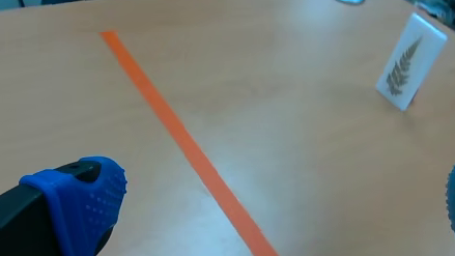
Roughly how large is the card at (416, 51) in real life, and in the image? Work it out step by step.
Actual size ~ 10.7 cm
Edge pixels: (391, 102), (430, 24)
Size in pixels = sqrt((430 - 391)**2 + (102 - 24)**2) = 87 px
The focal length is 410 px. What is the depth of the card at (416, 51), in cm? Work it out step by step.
Distance from the camera = focal length * actual size / size in pixels = 410 * 10.7 / 87 = 50.4 cm
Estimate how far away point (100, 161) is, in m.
0.103
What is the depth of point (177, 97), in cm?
47.9
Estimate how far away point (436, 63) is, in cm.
63.2
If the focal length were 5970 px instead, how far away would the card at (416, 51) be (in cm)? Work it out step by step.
Distance from the camera = focal length * actual size / size in pixels = 5970 * 10.7 / 87 = 734.2 cm
